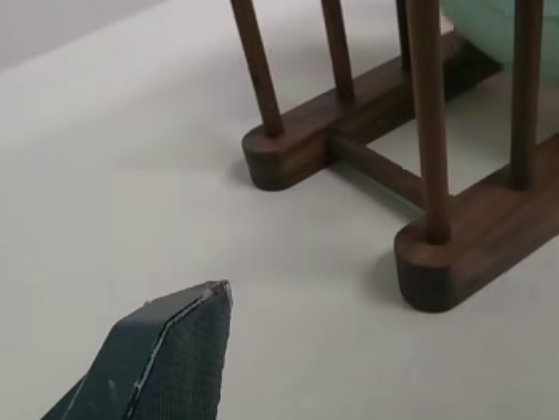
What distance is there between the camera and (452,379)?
0.162 m

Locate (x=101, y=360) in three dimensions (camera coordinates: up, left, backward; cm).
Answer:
(-1.7, 2.0, -7.5)

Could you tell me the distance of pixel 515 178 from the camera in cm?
19.8

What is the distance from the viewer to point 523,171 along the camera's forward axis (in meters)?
0.196

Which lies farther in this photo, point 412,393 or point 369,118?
point 369,118

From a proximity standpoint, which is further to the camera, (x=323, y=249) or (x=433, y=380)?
(x=323, y=249)

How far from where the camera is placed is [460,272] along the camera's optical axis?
0.181 m

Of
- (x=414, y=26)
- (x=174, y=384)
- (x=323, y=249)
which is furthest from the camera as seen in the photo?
(x=323, y=249)

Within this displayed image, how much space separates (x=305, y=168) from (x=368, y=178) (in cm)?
2.5

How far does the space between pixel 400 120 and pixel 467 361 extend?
141 millimetres

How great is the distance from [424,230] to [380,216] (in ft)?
0.134

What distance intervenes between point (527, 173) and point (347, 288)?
0.068 metres

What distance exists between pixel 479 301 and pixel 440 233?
24 mm

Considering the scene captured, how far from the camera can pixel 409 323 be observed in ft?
0.603

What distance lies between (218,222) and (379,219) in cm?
6.1

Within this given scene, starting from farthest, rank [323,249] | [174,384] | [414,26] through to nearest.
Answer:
[323,249] > [414,26] > [174,384]

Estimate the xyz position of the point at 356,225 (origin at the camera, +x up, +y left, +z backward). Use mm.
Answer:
(-6, -28, -228)

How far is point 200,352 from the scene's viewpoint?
9.0 centimetres

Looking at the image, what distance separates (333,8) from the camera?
0.260 meters

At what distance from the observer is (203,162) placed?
0.933 feet

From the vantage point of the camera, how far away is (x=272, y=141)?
0.834 feet

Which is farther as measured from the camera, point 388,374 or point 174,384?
point 388,374

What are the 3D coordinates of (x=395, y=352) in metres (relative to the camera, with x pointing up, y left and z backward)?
(-0.040, -0.033, -0.175)
